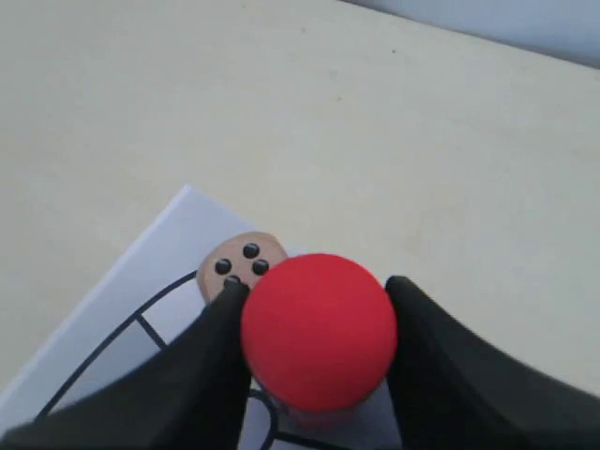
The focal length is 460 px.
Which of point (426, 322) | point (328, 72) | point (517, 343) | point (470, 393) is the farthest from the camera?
point (328, 72)

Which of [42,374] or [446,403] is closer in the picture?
[446,403]

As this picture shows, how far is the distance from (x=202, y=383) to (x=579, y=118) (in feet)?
0.647

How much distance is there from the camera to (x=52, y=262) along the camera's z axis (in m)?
0.183

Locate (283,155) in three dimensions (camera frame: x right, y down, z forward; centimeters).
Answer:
(-0.7, -2.2, 20.0)

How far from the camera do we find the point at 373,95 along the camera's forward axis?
0.213m

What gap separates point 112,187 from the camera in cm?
19.8

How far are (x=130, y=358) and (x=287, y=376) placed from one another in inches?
3.50

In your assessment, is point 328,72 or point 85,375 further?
point 328,72

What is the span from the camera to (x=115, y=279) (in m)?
0.178

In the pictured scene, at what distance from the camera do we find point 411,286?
0.361 ft

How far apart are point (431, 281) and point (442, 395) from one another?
0.100 meters

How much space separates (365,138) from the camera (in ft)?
0.662

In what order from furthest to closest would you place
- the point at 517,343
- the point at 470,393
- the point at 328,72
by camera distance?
the point at 328,72 > the point at 517,343 > the point at 470,393

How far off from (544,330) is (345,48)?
0.494ft

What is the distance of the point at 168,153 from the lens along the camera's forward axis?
20.4cm

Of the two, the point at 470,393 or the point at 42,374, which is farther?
the point at 42,374

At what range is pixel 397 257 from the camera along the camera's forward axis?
176 millimetres

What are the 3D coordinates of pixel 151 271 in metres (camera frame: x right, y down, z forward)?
(-0.057, 0.025, 0.179)

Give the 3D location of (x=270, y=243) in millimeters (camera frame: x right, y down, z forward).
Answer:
(-11, 14, 172)

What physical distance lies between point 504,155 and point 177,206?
0.137m

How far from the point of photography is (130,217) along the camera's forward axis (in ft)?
0.625

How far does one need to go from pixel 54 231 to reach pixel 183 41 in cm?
11.2
